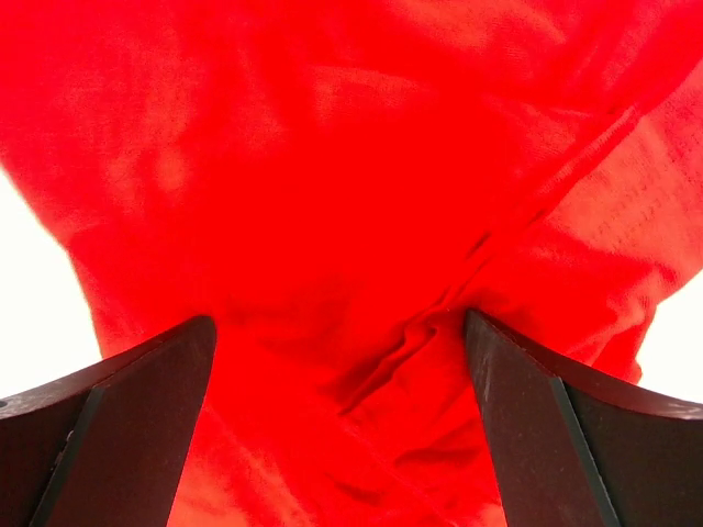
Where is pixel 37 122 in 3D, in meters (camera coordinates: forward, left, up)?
(0.137, 0.101, 0.046)

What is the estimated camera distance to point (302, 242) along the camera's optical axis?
14.0cm

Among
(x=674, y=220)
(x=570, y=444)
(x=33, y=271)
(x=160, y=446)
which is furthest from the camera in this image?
(x=33, y=271)

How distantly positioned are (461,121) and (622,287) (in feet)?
0.232

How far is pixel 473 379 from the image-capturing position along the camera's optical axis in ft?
0.456

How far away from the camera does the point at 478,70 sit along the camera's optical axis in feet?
0.410

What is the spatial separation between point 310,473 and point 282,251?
8.8cm

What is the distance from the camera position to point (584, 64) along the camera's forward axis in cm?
12.2

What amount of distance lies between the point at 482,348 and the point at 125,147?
0.128m

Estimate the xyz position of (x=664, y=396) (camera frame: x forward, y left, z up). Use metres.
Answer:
(0.077, -0.055, -0.023)

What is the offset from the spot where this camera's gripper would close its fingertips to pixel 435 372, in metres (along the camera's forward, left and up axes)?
(0.000, -0.033, -0.017)

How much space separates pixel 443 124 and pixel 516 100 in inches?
0.86

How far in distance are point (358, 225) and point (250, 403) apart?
7.9 cm

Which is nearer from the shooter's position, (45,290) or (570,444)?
(570,444)

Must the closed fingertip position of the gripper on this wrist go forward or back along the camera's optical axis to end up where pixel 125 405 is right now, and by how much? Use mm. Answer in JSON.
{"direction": "back", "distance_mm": 58}

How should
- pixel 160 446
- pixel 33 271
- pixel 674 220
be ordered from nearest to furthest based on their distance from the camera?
pixel 160 446, pixel 674 220, pixel 33 271

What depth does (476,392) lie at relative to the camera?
0.137m

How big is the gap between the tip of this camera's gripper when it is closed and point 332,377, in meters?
0.021

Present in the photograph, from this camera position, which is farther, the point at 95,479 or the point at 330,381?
the point at 330,381

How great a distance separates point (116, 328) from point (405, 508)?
0.123m

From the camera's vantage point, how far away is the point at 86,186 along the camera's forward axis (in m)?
0.140

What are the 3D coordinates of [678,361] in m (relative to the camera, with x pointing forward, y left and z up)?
(0.143, -0.108, -0.032)

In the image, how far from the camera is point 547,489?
8.6cm

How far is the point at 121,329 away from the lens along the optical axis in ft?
0.484

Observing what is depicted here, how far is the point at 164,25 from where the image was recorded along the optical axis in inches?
5.19

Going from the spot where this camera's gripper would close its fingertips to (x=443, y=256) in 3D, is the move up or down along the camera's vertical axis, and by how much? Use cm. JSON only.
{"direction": "up", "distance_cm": 2.2}

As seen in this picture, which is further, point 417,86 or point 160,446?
point 417,86
